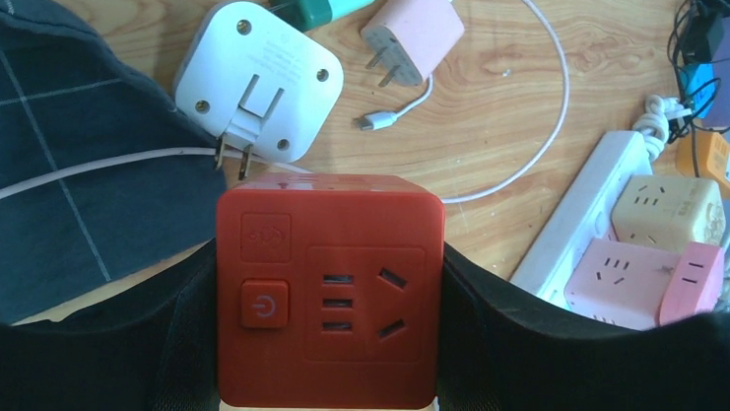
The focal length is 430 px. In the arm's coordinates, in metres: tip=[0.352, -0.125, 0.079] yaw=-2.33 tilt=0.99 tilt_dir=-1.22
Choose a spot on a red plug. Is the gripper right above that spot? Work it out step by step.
Red plug: pixel (330, 240)
Where the gripper would land: (255, 212)
Error right in the picture ≈ -0.023 m, ignoring height (the point only appears right of the landing spot because of the viewpoint)
Error up in the picture ≈ 0.004 m
Picture right, in the arm's axes = (cos(yaw), sin(yaw)) = (cos(-2.33), sin(-2.33)) = (-0.688, -0.725)
Picture up, in the arm's axes = (-sin(yaw), cos(yaw)) = (0.725, -0.688)
Move = error right · picture right + error up · picture up = -0.023 · (-0.688, -0.725) + 0.004 · (0.725, -0.688) = (0.019, 0.014) m
Target = tip + move = (0.352, -0.125) + (0.019, 0.014) = (0.371, -0.111) m
Distance to move = √(0.019² + 0.014²) = 0.024 m
Lined up (within 0.02 m)? 0.024 ≥ 0.02, so no
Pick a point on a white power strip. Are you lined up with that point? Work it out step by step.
White power strip: pixel (579, 221)
Where the gripper would land: (255, 212)
Error right in the picture ≈ 0.266 m
Error up in the picture ≈ -0.015 m
Picture right, in the arm's axes = (cos(yaw), sin(yaw)) = (cos(-2.33), sin(-2.33)) = (-0.688, -0.725)
Picture up, in the arm's axes = (-sin(yaw), cos(yaw)) = (0.725, -0.688)
Move = error right · picture right + error up · picture up = 0.266 · (-0.688, -0.725) + (-0.015) · (0.725, -0.688) = (-0.194, -0.183) m
Target = tip + move = (0.352, -0.125) + (-0.194, -0.183) = (0.158, -0.308) m
Distance to move = √((-0.194)² + (-0.183)²) = 0.267 m
Lined up (within 0.02 m)? 0.267 ≥ 0.02, so no
